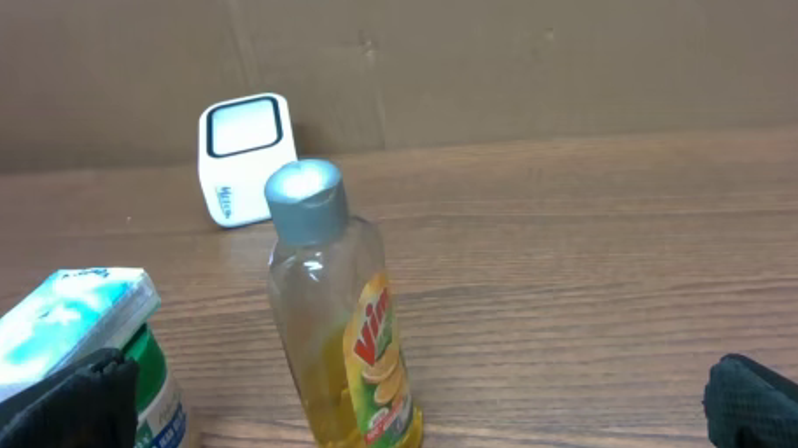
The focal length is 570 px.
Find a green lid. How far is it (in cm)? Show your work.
Position in the image: (151, 384)
Opposite edges: (138, 329), (153, 397)
Size in pixels = √((153 − 138)² + (397 − 329)²) = 70 px
Actual size ≈ 3.3 cm
Depth = focal length × actual size ÷ size in pixels = 570 × 3.3 ÷ 70 = 26.9 cm
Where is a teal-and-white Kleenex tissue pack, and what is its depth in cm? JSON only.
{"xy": [84, 312], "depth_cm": 24.9}
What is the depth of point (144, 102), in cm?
69.1
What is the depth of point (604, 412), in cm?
29.6
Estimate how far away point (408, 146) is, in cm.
65.4
